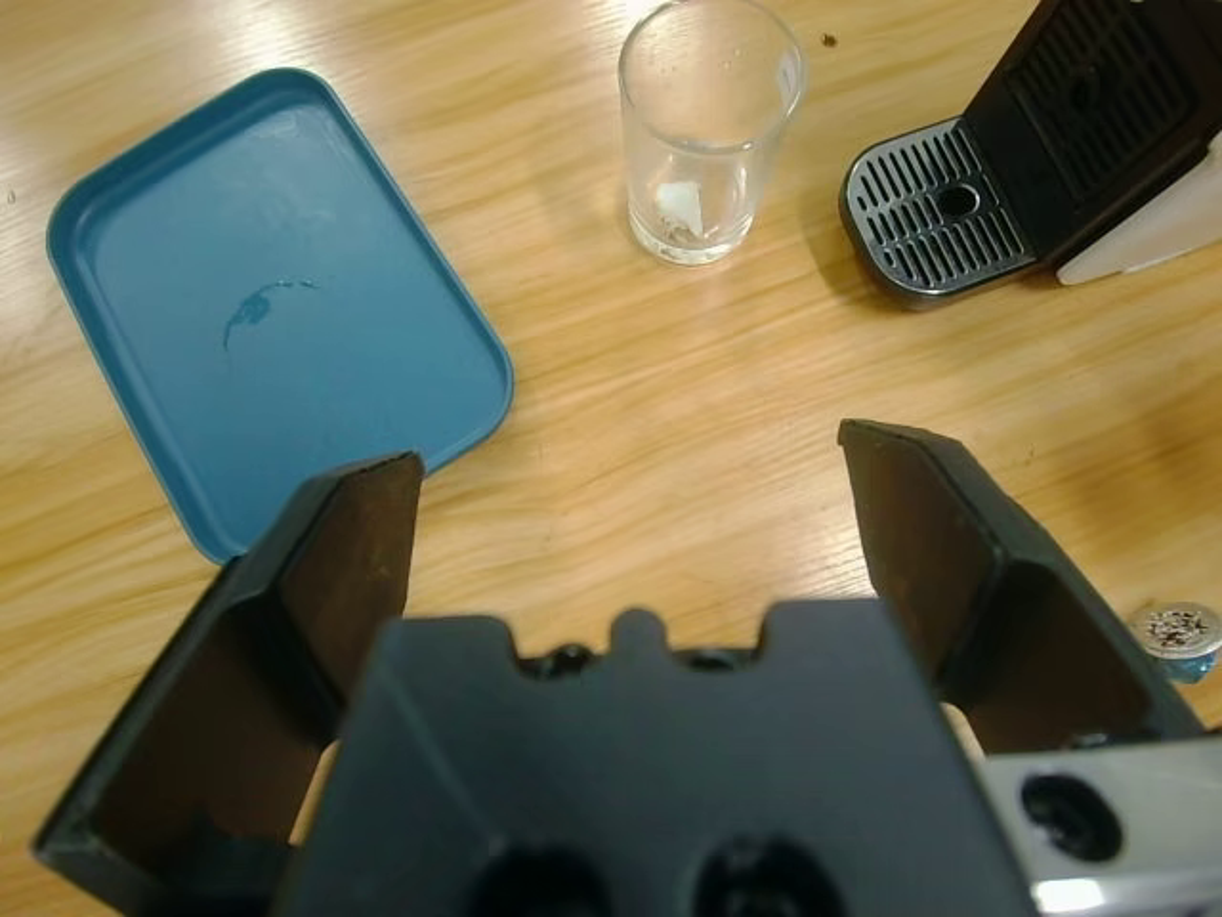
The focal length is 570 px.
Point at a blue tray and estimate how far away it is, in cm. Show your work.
Position in the image: (277, 319)
Endpoints: (121, 403), (422, 226)
Size in pixels = √((422 − 121)² + (403 − 226)²) = 349 px
Real size ≈ 17.2 cm
Distance = focal length × real size / size in pixels = 570 × 17.2 / 349 = 28.1 cm
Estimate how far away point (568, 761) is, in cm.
4.4
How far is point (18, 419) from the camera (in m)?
0.280
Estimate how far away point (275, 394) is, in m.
0.281
